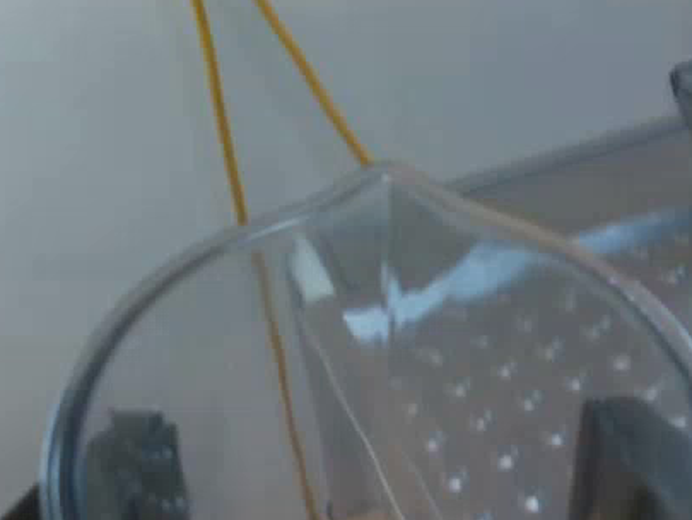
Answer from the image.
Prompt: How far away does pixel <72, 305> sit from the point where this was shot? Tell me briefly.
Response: Close to 44.4 inches.

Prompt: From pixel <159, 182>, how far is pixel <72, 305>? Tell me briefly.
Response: About 6.6 inches apart.

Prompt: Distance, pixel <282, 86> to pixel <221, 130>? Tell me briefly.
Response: Looks like 3.5 inches.

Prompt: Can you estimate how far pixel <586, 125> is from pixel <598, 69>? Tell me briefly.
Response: roughly 2.6 inches

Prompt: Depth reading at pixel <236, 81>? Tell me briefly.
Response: Around 42.1 inches.

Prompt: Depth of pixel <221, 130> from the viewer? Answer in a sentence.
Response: I'd say 41.2 inches.

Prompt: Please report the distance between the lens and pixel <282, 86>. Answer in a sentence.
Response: It's 42.9 inches away.

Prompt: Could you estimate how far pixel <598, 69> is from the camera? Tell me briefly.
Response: Around 45.6 inches.

